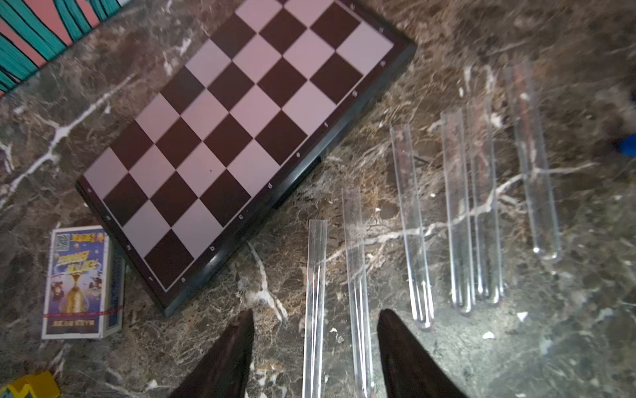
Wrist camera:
I'd like the distance from the camera to the chessboard. A rough figure will do.
18 cm
The test tube at pixel (x=517, y=73) — real length? A rough figure will do.
16 cm
Planning a pinch grasp on the test tube at pixel (x=517, y=73): how wide is it? A rough figure will do.
2 cm
Distance of the chessboard at pixel (x=184, y=185) relative to the test tube at pixel (x=517, y=73)? A rough figure will do.
30 cm
